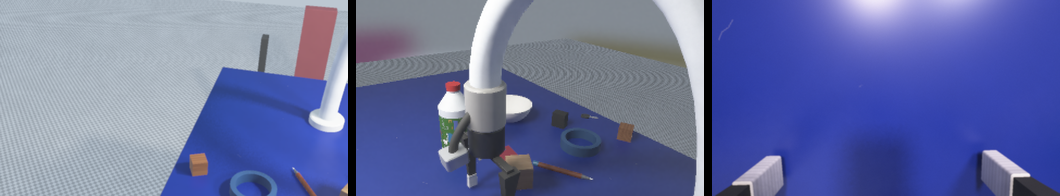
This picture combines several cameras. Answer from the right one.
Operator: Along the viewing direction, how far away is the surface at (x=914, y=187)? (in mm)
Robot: 126 mm
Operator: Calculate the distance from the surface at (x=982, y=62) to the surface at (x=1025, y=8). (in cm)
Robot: 3.5 cm
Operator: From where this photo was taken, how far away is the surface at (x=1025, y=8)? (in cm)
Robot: 11.3 cm
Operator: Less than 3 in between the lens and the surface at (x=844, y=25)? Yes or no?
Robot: no
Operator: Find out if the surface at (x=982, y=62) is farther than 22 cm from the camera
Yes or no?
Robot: no
